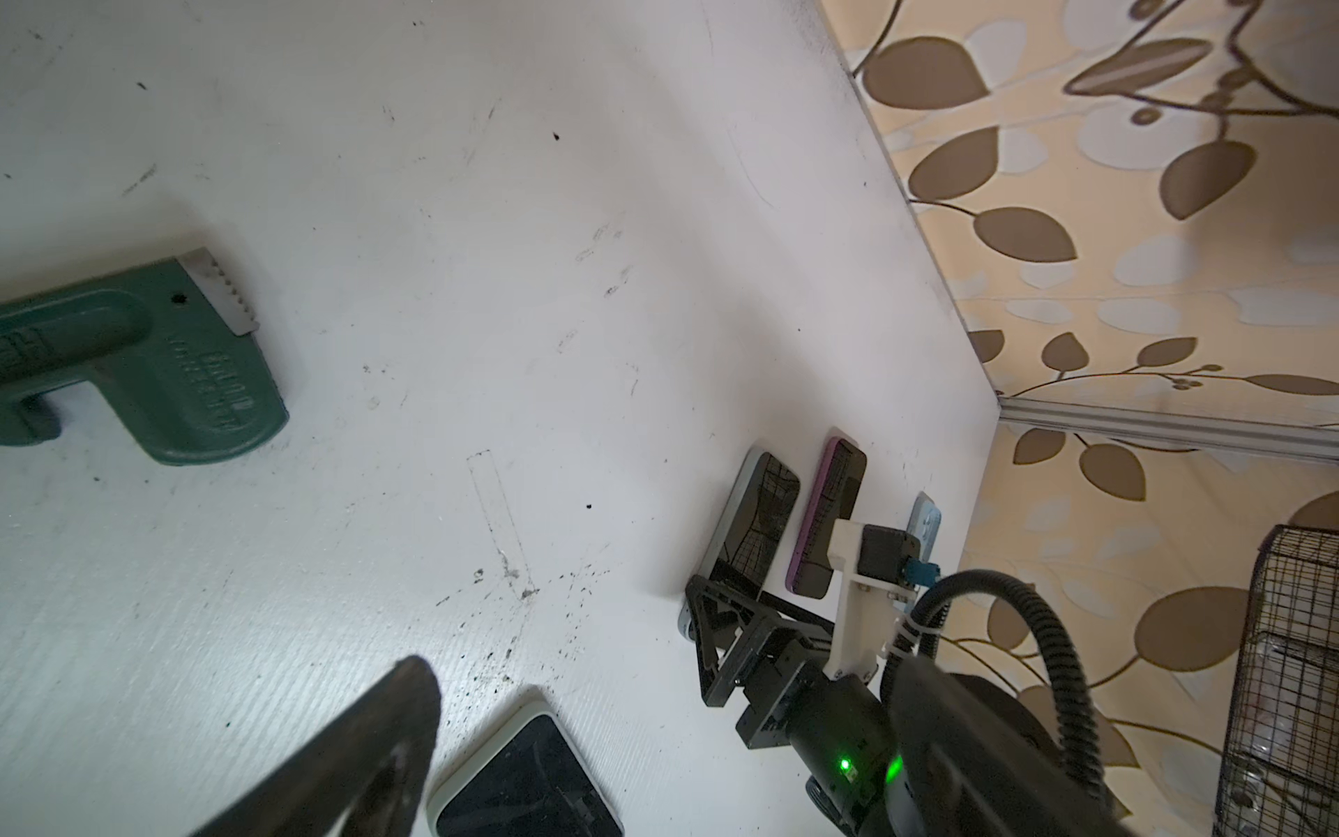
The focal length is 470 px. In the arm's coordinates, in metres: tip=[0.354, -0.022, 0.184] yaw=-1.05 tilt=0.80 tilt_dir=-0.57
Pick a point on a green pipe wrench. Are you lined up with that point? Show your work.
Green pipe wrench: at (150, 329)
Where the gripper would land if it went straight down: (416, 498)
Gap right in the image ≈ -0.076 m
Gap up in the image ≈ 0.070 m
Image right, in the arm's axes = (cos(yaw), sin(yaw)) = (cos(-1.05), sin(-1.05)) = (0.498, -0.867)
Image up, in the arm's axes = (-sin(yaw), cos(yaw)) = (0.867, 0.498)
Move = gap right × image right + gap up × image up = -0.076 × (0.498, -0.867) + 0.070 × (0.867, 0.498) = (0.023, 0.101) m
New position = tip + move = (0.354, -0.022) + (0.023, 0.101) = (0.377, 0.079) m
Distance to move = √(0.023² + 0.101²) = 0.104 m
Lined up (within 0.02 m)? 0.104 ≥ 0.02, so no
